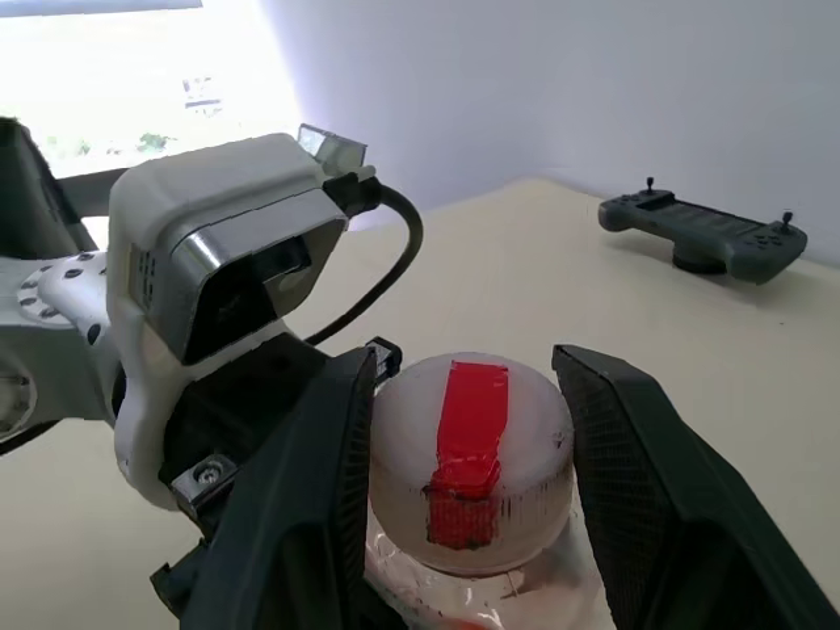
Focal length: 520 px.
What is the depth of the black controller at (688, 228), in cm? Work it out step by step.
Real size ≈ 20.6 cm
Edge pixels: (600, 207), (798, 256)
Size in the image = √((798 − 600)² + (256 − 207)²) = 204 px
Depth = focal length × real size ÷ size in the image = 520 × 20.6 ÷ 204 = 52.5 cm
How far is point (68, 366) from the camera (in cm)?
17.7
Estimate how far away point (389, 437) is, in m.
0.085
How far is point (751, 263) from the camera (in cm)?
47.3
